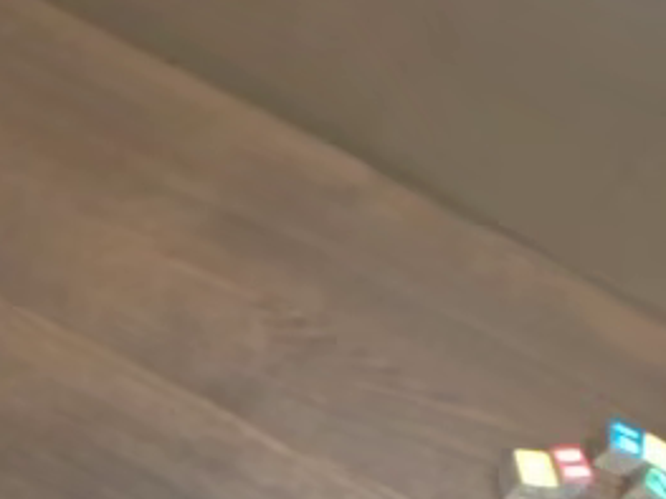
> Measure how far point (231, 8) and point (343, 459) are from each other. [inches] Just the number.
18.8
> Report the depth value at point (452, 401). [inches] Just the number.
26.5
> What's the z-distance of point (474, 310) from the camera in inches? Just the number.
30.2
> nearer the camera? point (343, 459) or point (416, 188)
point (343, 459)
